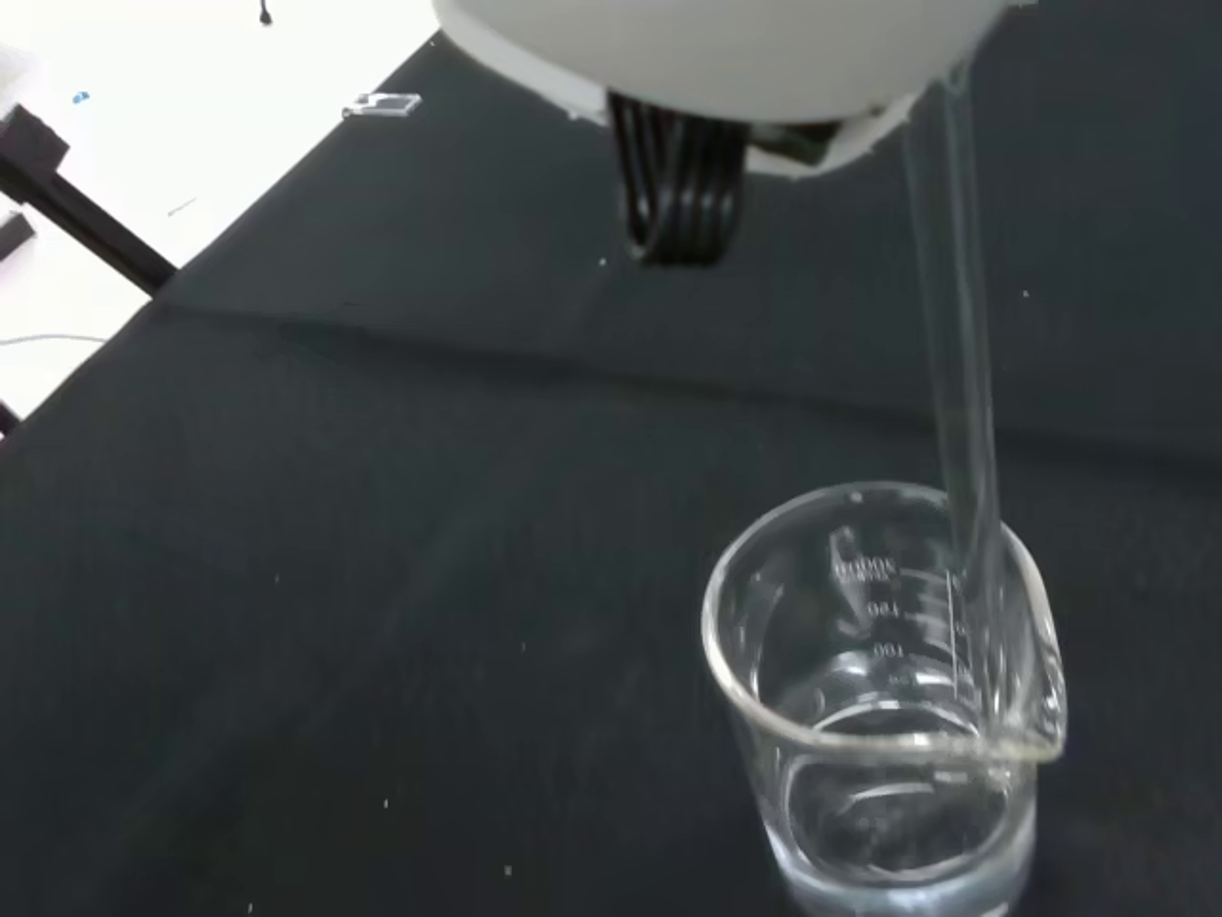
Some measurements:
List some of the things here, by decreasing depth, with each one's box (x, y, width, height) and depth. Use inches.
1. clear plastic piece: [342, 94, 80, 24]; 26.1 in
2. clear glass beaker: [703, 483, 362, 434]; 8.6 in

